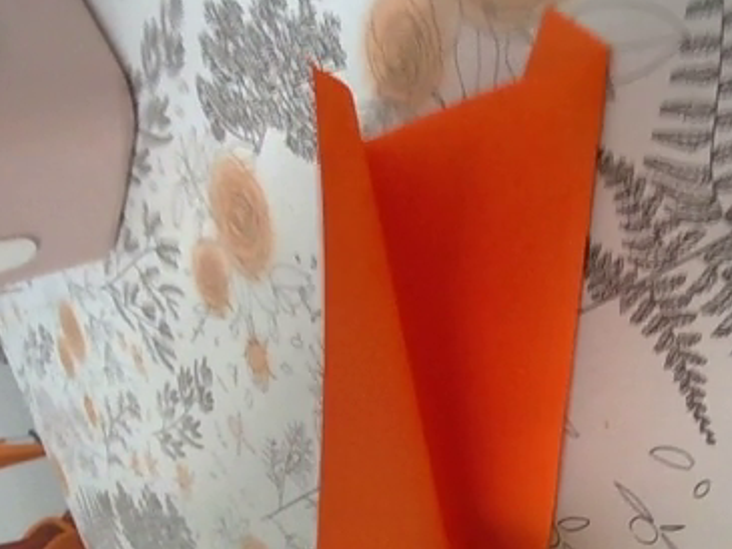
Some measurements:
The distance between the lens and the spot at (x=173, y=295) is 34 cm.
The camera's distance to the spot at (x=245, y=45) is greater than its distance to the spot at (x=506, y=523) by 6 cm.
Of the spot at (x=540, y=333) and the spot at (x=281, y=535), nearest the camera position is the spot at (x=540, y=333).
A straight line from the spot at (x=540, y=333) to the spot at (x=506, y=523) would be 5 cm long.
